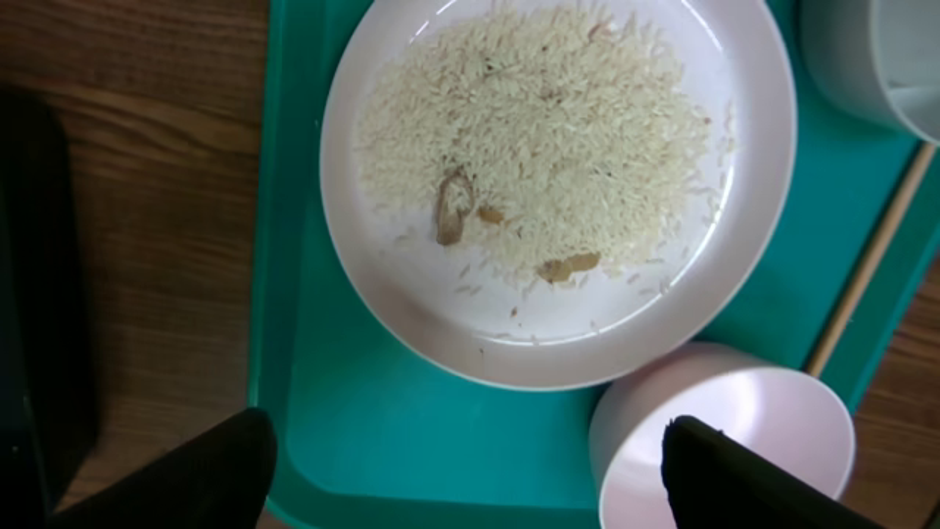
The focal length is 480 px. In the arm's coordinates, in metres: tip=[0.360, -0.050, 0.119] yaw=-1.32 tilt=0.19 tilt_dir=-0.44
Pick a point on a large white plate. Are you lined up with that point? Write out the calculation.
Large white plate: at (585, 332)
Spot straight below the gripper: (436, 262)
Gap right in the image ≈ 0.071 m
Gap up in the image ≈ -0.037 m
Image right, in the arm's axes = (cos(yaw), sin(yaw)) = (cos(-1.32), sin(-1.32)) = (0.248, -0.969)
Image up, in the arm's axes = (-sin(yaw), cos(yaw)) = (0.969, 0.248)
Move = gap right * image right + gap up * image up = 0.071 * (0.248, -0.969) + (-0.037) * (0.969, 0.248) = (-0.018, -0.078) m
New position = tip + move = (0.360, -0.050) + (-0.018, -0.078) = (0.342, -0.128) m
Distance to move = sqrt((-0.018)^2 + (-0.078)^2) = 0.080 m
Lined up (within 0.02 m)? 0.080 >= 0.02, so no
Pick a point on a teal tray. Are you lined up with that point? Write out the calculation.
Teal tray: at (419, 450)
Spot straight below the gripper: (436, 262)
Gap right in the image ≈ -0.009 m
Gap up in the image ≈ -0.103 m
Image right, in the arm's axes = (cos(yaw), sin(yaw)) = (cos(-1.32), sin(-1.32)) = (0.248, -0.969)
Image up, in the arm's axes = (-sin(yaw), cos(yaw)) = (0.969, 0.248)
Move = gap right * image right + gap up * image up = -0.009 * (0.248, -0.969) + (-0.103) * (0.969, 0.248) = (-0.102, -0.017) m
New position = tip + move = (0.360, -0.050) + (-0.102, -0.017) = (0.258, -0.067) m
Distance to move = sqrt((-0.102)^2 + (-0.017)^2) = 0.103 m
Lined up (within 0.02 m)? 0.103 >= 0.02, so no
